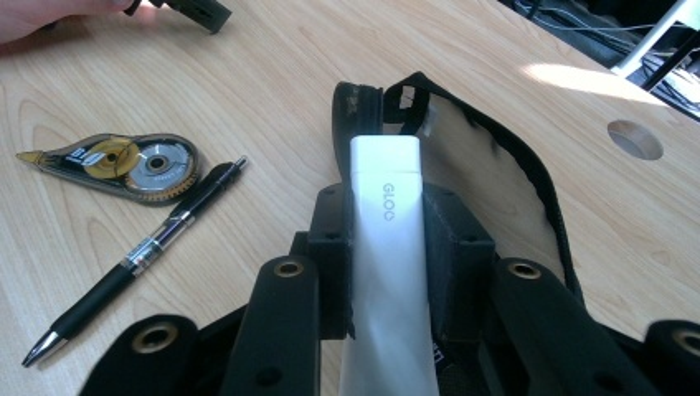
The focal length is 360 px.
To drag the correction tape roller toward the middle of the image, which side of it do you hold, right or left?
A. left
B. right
B
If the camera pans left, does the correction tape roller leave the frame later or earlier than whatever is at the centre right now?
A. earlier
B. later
B
